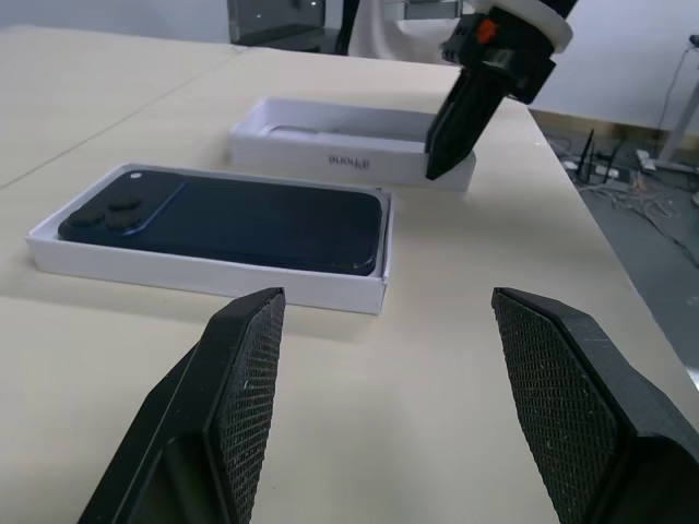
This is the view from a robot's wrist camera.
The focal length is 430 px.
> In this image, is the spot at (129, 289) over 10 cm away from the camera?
Yes.
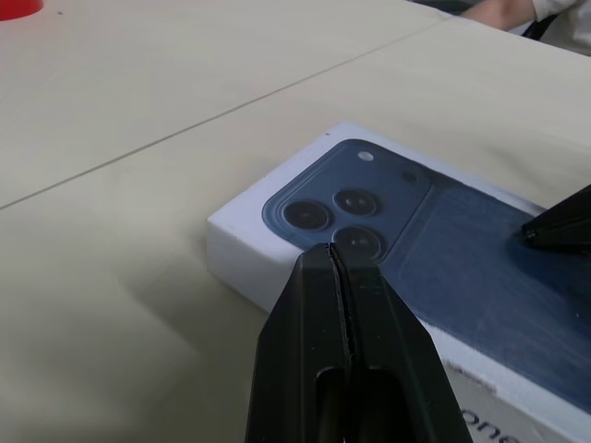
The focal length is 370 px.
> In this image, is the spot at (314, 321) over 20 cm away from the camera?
No.
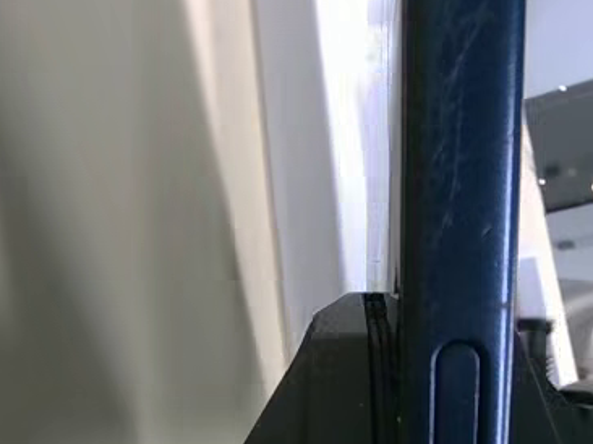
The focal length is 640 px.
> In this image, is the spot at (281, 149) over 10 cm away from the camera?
Yes.
